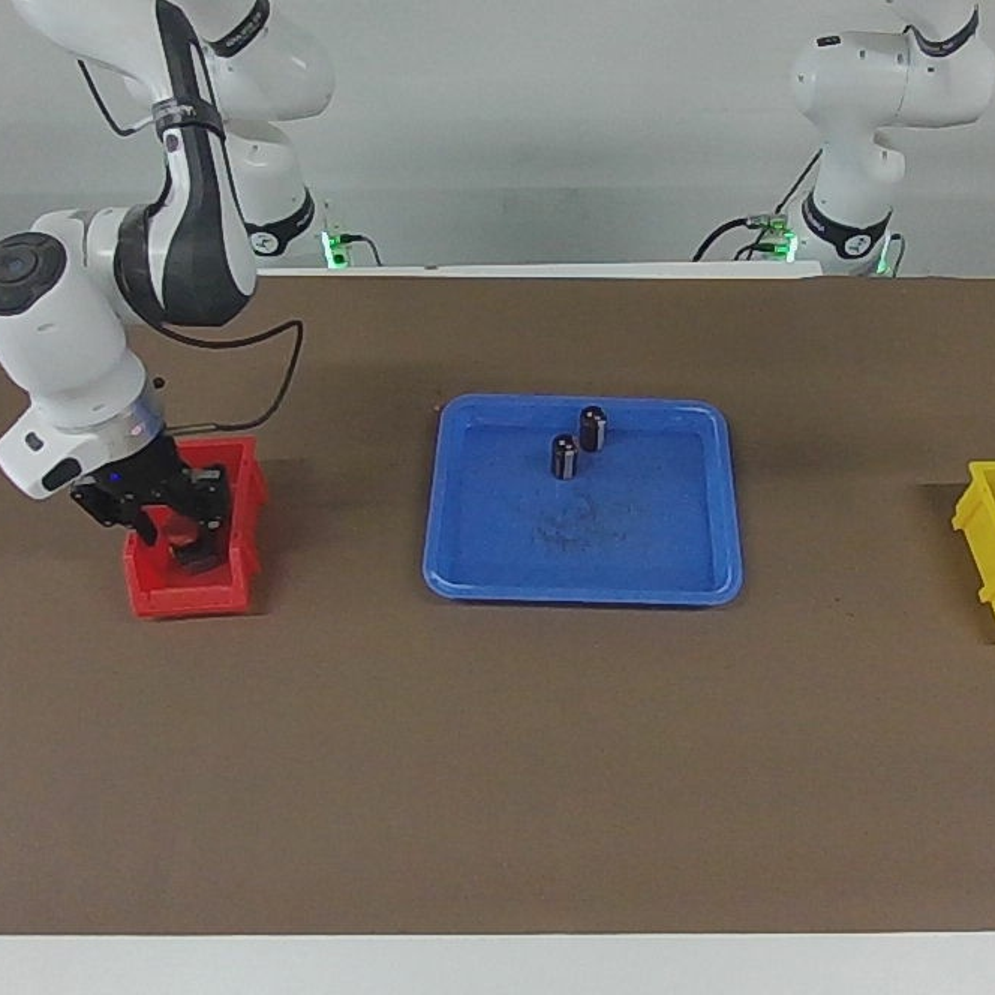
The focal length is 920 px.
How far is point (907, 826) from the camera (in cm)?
84.0
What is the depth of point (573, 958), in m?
0.772
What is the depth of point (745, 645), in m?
0.942
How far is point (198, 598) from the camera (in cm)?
92.3
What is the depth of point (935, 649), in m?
0.937
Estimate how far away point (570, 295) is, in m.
1.224
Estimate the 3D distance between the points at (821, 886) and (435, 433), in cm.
61.0
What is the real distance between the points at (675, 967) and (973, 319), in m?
0.872
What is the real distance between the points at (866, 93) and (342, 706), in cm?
93.6
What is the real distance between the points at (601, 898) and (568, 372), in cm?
59.9
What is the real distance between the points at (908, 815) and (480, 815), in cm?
39.3
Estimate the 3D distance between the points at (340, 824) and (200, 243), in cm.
52.1
